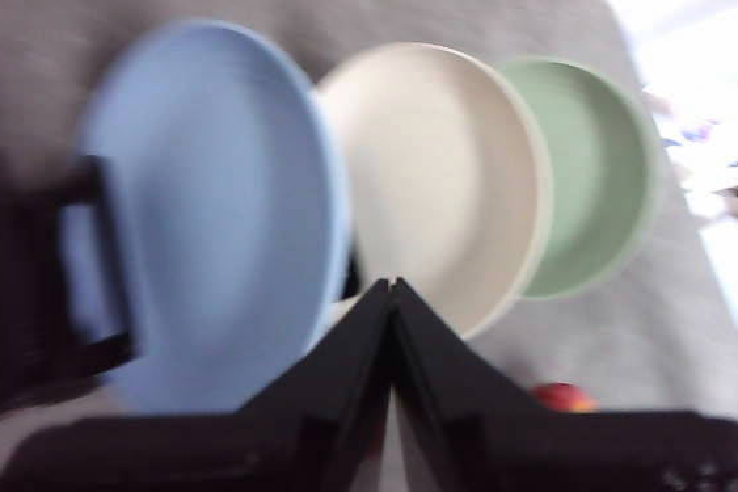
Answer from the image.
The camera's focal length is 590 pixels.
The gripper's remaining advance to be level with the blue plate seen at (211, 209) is 18.5 centimeters.
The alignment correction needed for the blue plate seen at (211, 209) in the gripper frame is 9.6 centimeters left and 5.5 centimeters down.
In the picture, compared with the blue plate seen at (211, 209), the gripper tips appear lower.
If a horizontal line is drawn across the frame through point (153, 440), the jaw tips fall above it.
